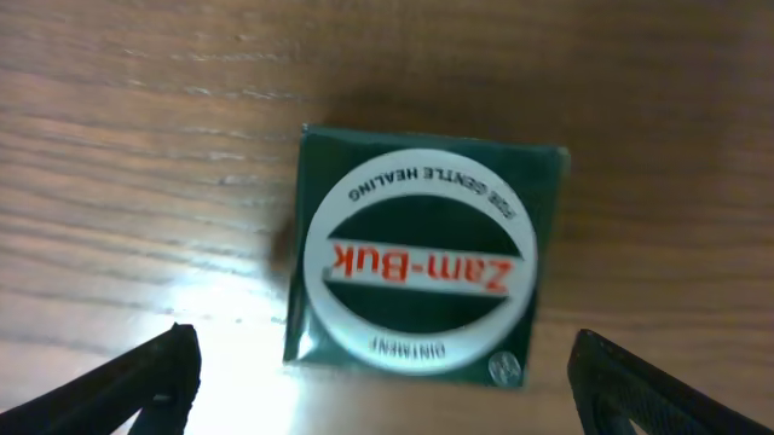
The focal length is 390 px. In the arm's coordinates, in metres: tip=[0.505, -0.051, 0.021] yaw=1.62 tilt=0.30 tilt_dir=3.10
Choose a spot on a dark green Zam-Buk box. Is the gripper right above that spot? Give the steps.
Dark green Zam-Buk box: at (417, 276)
Spot straight below the gripper: (382, 355)
Gap right in the image ≈ 0.008 m
Gap up in the image ≈ 0.021 m
Image right, in the arm's axes = (cos(yaw), sin(yaw)) = (cos(1.62), sin(1.62)) = (-0.049, 0.999)
Image up, in the arm's axes = (-sin(yaw), cos(yaw)) = (-0.999, -0.049)
Move = gap right × image right + gap up × image up = 0.008 × (-0.049, 0.999) + 0.021 × (-0.999, -0.049) = (-0.021, 0.007) m
Target = tip + move = (0.505, -0.051) + (-0.021, 0.007) = (0.484, -0.044) m
Length of the move = √((-0.021)² + 0.007²) = 0.022 m
Lined up (within 0.02 m)? 0.022 ≥ 0.02, so no
